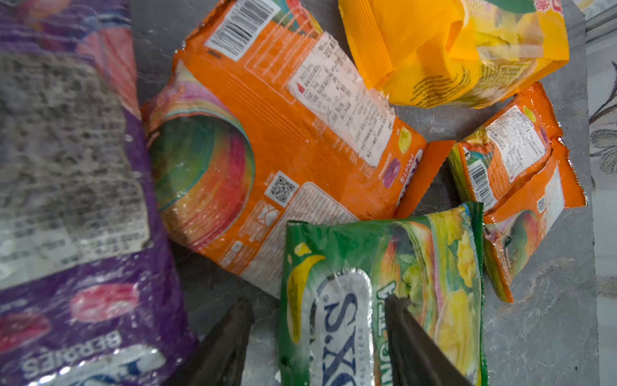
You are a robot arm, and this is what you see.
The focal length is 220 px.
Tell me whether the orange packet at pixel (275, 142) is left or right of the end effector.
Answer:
For the orange packet at pixel (275, 142), it's left.
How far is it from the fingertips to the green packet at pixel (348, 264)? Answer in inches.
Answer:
I estimate 0.9 in.
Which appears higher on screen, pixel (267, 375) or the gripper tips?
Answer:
In the 2D image, the gripper tips appear higher than pixel (267, 375).
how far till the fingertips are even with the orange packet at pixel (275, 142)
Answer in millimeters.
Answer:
The orange packet at pixel (275, 142): 31 mm.
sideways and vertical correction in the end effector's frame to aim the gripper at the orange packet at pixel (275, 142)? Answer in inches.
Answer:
You'd move 0.7 in to the left and 2.4 in up.
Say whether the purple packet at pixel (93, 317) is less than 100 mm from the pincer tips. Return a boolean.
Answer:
True
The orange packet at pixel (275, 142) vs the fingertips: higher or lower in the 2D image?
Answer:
The orange packet at pixel (275, 142) is higher in the 2D image.
